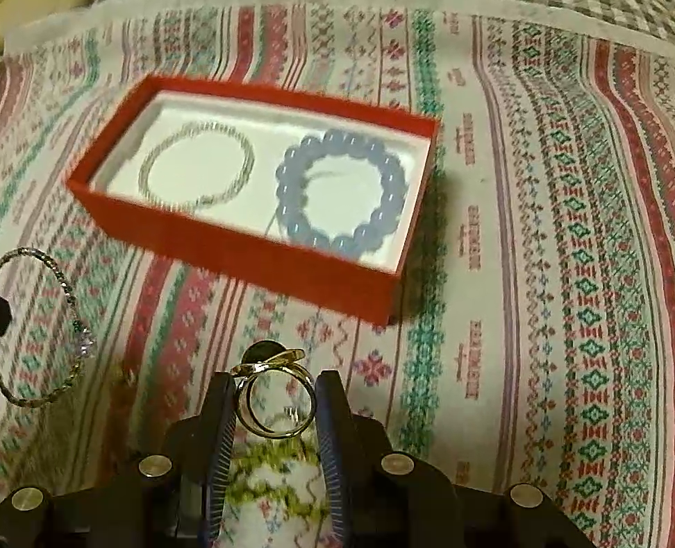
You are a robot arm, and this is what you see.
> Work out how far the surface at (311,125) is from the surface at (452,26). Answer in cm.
Straight line: 17.6 cm.
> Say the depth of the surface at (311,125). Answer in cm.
It's about 22.2 cm away.
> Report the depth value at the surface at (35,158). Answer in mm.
The surface at (35,158) sits about 275 mm away.
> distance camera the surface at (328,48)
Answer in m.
Estimated at 0.316 m.
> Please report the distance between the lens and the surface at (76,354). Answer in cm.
Roughly 20.4 cm.
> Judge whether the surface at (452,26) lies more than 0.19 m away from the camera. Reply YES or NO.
YES
